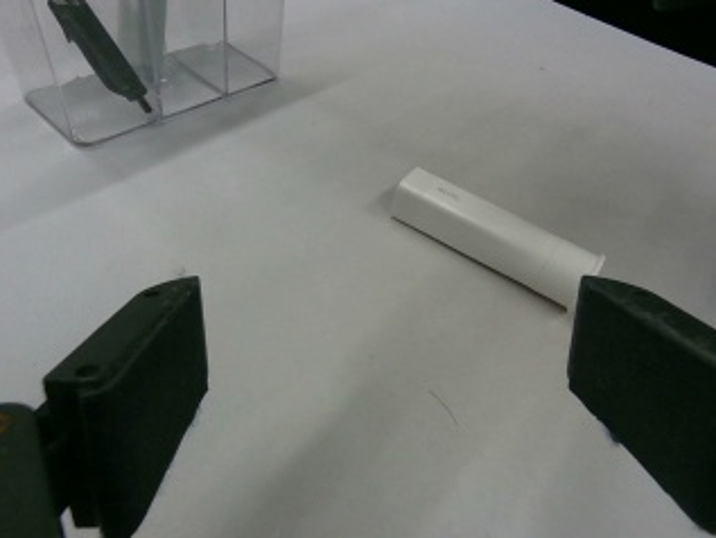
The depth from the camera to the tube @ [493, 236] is 20 centimeters.
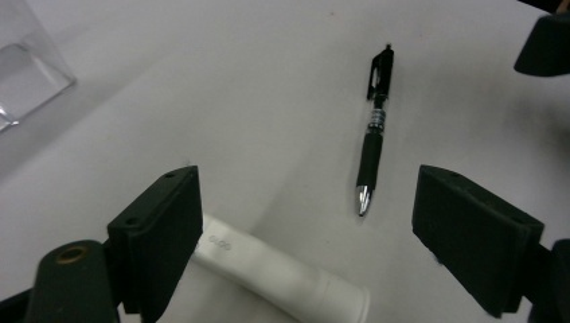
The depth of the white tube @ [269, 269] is 13 centimeters.
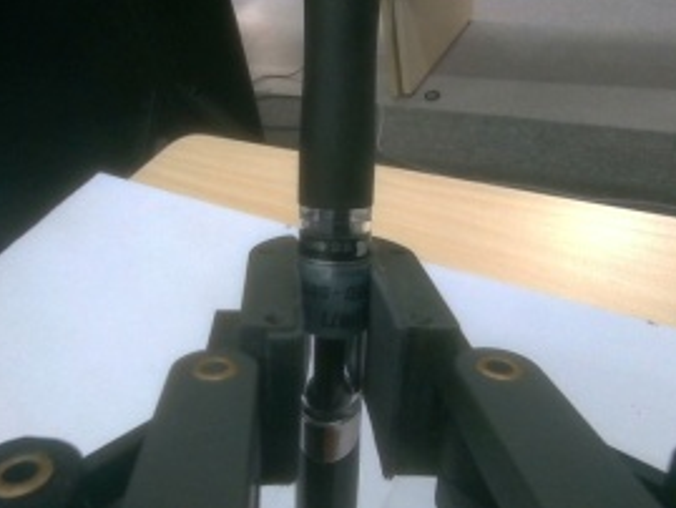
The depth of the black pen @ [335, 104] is 9 centimeters.
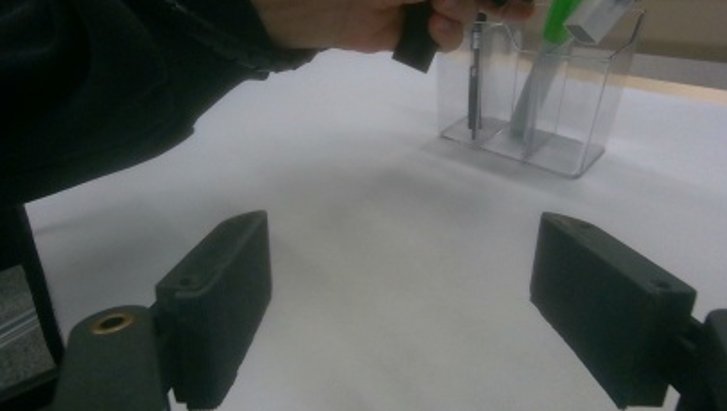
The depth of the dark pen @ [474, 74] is 30 centimeters.
